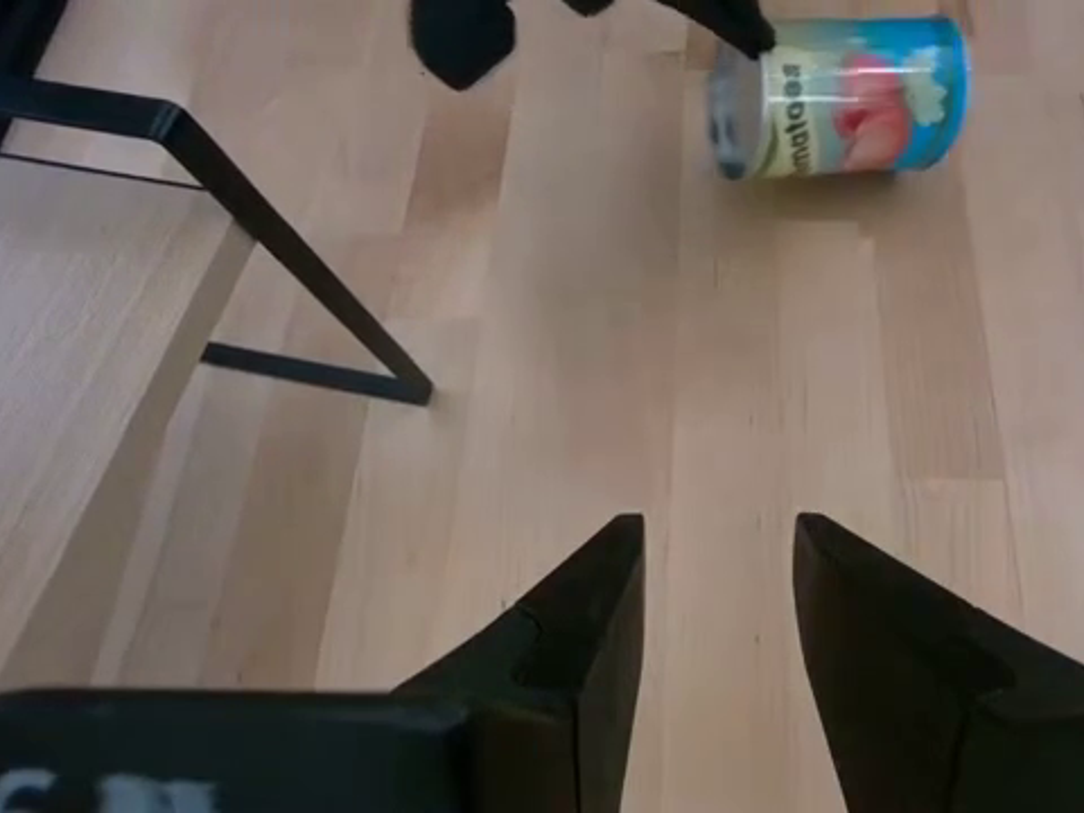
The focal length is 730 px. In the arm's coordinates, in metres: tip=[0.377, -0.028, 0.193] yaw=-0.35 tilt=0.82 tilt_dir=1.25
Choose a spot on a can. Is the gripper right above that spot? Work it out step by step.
Can: at (850, 100)
Going straight down, the gripper lands at: (692, 691)
Offset right in the picture ≈ 0.073 m
Offset up in the picture ≈ 0.227 m
Picture right, in the arm's axes = (cos(yaw), sin(yaw)) = (cos(-0.35), sin(-0.35)) = (0.939, -0.343)
Picture up, in the arm's axes = (-sin(yaw), cos(yaw)) = (0.343, 0.939)
Move = offset right × picture right + offset up × picture up = 0.073 × (0.939, -0.343) + 0.227 × (0.343, 0.939) = (0.146, 0.188) m
Target = tip + move = (0.377, -0.028) + (0.146, 0.188) = (0.523, 0.160) m
Distance to move = √(0.146² + 0.188²) = 0.238 m
Lined up (within 0.02 m)? 0.238 ≥ 0.02, so no
